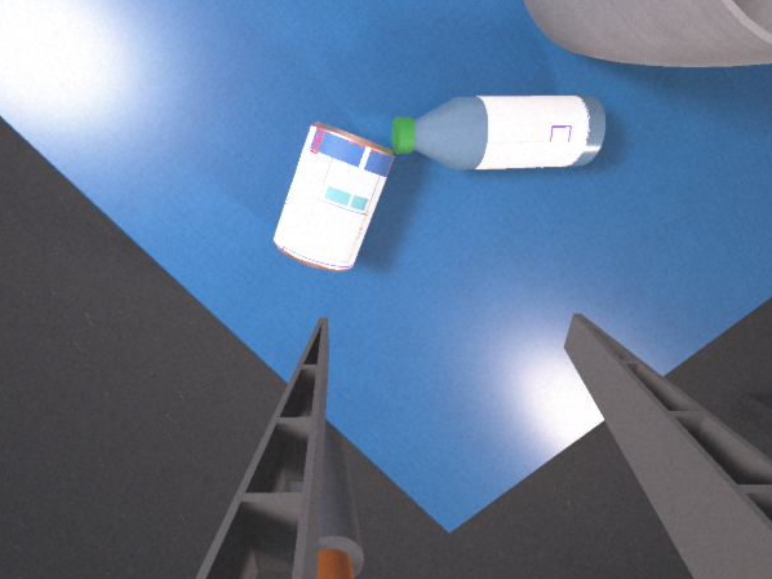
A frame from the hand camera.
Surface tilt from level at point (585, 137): 8°
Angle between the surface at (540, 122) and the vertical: 73°
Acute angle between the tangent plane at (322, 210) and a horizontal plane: 16°
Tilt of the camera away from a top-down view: 24°
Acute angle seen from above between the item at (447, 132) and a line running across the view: 0°
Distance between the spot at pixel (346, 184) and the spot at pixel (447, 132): 9.6 centimetres
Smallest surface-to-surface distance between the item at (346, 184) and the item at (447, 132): 0.4 centimetres
